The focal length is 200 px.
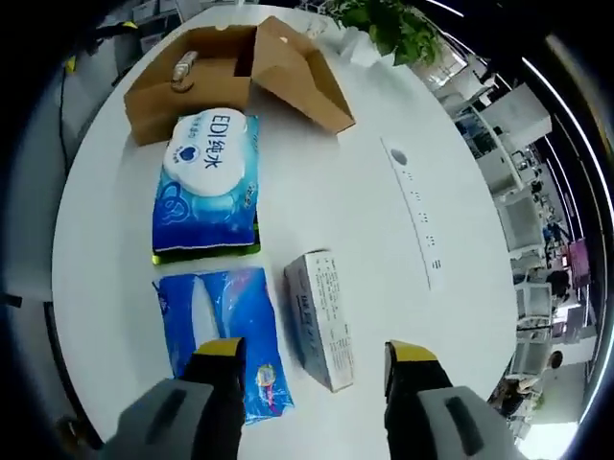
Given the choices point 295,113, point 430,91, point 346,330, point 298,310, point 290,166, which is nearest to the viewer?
point 346,330

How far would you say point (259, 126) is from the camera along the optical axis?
0.24 metres

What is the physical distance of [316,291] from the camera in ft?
0.49

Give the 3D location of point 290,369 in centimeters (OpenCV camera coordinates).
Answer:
(-2.6, 12.8, 18.3)

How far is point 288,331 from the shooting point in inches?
7.61

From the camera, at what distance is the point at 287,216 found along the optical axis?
225 mm

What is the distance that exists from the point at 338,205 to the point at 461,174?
1.630 feet

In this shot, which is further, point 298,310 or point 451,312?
point 451,312

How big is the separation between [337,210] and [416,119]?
46.7 centimetres

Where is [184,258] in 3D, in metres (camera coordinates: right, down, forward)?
(-0.127, 0.011, 0.168)

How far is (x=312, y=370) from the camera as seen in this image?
0.17 metres

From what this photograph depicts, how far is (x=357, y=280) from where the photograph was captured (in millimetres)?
239

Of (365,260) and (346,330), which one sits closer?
(346,330)

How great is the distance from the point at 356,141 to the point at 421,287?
26.2 cm

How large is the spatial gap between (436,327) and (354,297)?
175 mm

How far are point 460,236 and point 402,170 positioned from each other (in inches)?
7.87

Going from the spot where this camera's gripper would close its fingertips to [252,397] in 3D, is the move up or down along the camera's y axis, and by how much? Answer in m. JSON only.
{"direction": "down", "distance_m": 0.054}

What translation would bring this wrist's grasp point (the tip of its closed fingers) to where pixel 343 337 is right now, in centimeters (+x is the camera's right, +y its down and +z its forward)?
(1.2, 1.7, 2.2)

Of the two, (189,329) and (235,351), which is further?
(189,329)

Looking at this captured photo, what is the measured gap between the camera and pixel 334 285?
15.8 centimetres

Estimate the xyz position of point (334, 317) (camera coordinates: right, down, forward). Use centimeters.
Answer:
(1.5, 5.5, 15.1)

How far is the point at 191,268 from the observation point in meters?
0.17

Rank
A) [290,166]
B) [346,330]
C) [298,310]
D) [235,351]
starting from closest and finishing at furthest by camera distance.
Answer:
[235,351] < [346,330] < [298,310] < [290,166]

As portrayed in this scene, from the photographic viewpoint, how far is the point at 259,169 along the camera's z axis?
227mm

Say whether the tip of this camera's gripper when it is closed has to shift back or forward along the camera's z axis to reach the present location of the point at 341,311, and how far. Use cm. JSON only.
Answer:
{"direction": "forward", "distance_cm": 2.7}

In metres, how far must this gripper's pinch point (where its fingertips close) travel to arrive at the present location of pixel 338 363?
0.04

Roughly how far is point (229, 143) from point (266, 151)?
9.4 centimetres
